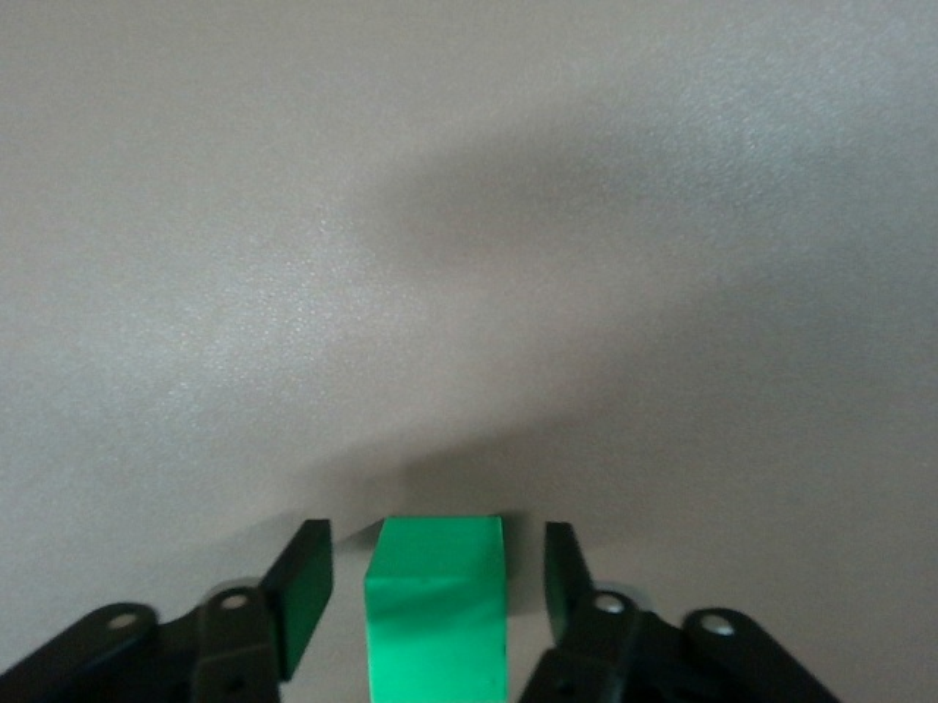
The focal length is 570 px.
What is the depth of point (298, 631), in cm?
12.8
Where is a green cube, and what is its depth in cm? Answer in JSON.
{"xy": [433, 608], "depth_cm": 13.8}
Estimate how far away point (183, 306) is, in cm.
16.0
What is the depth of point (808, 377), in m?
0.16
